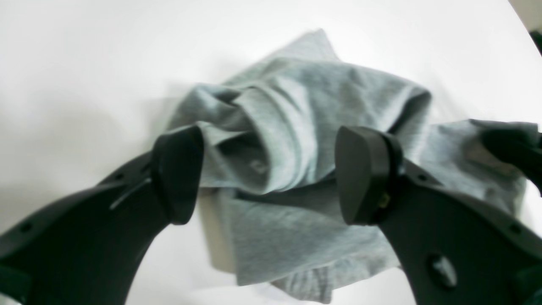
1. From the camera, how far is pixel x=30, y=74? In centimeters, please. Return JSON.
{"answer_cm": 19.4}
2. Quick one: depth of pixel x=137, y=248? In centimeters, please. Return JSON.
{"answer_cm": 7.4}
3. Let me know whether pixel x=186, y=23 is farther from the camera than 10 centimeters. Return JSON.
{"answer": true}
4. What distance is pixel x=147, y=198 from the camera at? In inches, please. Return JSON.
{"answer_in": 3.0}
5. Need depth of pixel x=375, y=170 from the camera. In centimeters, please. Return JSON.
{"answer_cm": 7.4}
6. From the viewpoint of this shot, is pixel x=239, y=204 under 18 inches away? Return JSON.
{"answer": true}
